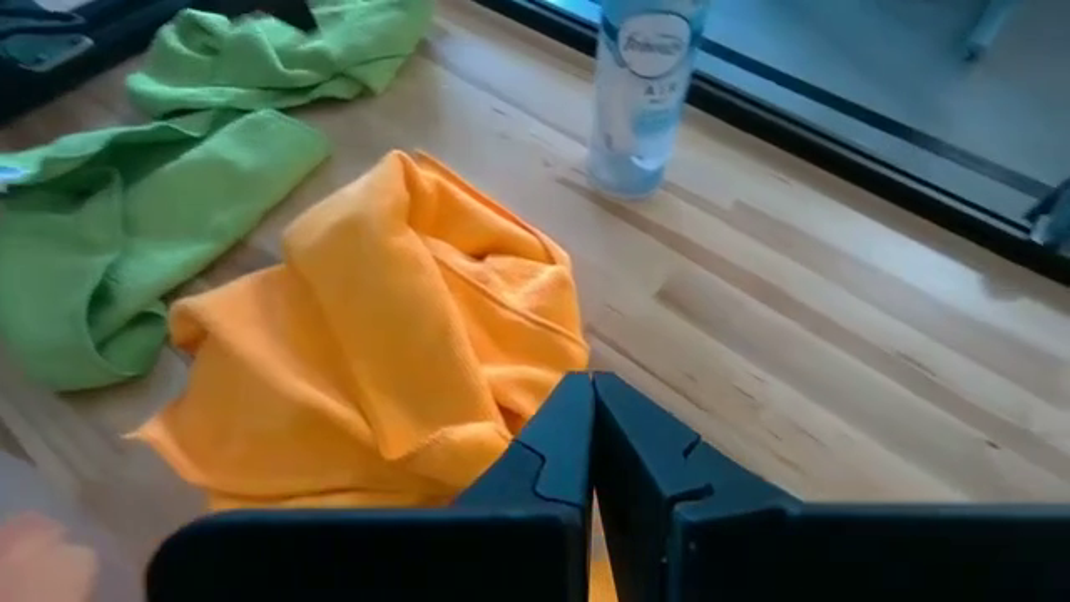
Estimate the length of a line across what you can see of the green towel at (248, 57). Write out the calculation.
Real span ~ 23.9 cm
Opposite edges: (144, 66), (415, 45)
Span in pixels = sqrt((415 - 144)**2 + (66 - 45)**2) = 272 px
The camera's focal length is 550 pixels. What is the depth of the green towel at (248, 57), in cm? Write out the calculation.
Distance from the camera = focal length * real span / span in pixels = 550 * 23.9 / 272 = 48.3 cm
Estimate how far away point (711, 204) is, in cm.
40.7
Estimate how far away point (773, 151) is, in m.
0.436
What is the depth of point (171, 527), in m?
0.290
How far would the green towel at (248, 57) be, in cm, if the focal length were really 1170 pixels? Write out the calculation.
Distance from the camera = focal length * real span / span in pixels = 1170 * 23.9 / 272 = 102.8 cm
